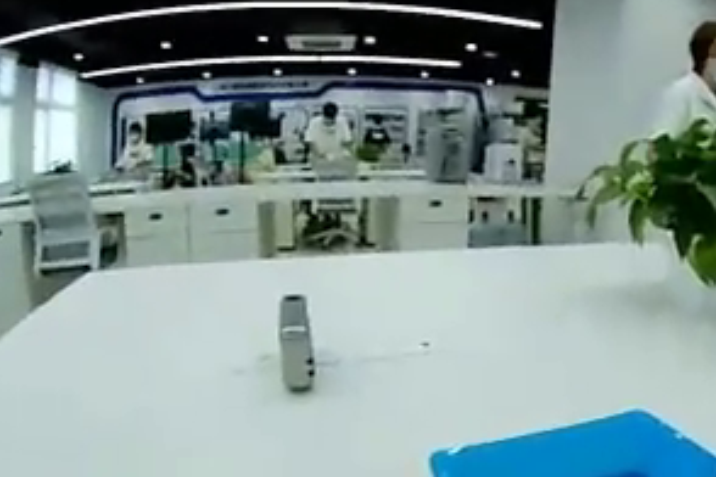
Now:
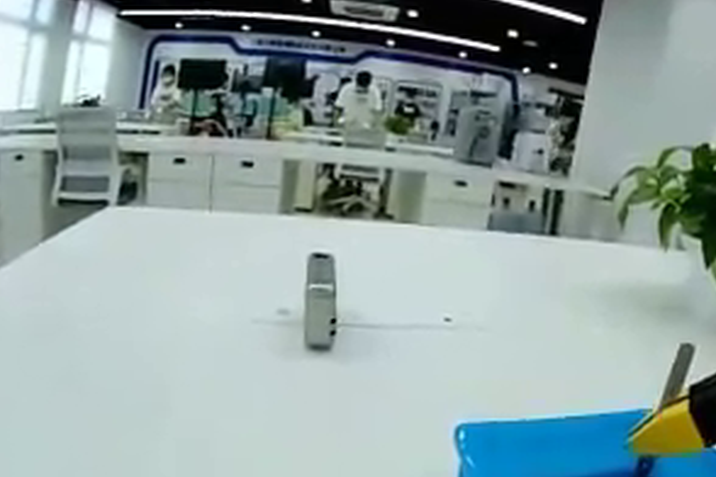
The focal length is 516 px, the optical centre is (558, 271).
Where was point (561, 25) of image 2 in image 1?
[518, 33]
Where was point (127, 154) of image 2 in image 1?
[104, 216]
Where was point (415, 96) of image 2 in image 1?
[382, 121]
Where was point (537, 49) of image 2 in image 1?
[497, 60]
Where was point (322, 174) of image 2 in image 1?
[300, 210]
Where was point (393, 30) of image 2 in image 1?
[353, 59]
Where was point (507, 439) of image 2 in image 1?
[485, 461]
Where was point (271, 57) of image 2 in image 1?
[235, 100]
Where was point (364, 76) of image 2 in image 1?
[330, 108]
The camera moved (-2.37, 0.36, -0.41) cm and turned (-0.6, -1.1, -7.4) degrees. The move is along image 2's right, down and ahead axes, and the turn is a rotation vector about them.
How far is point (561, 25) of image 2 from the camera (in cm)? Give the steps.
Match in image 1: (518, 33)
Lens distortion: too large to triangulate
Estimated depth ≈ 472.2 cm
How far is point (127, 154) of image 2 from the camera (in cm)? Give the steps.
Match in image 1: (104, 216)
Lens distortion: too large to triangulate
Estimated depth ≈ 194.2 cm
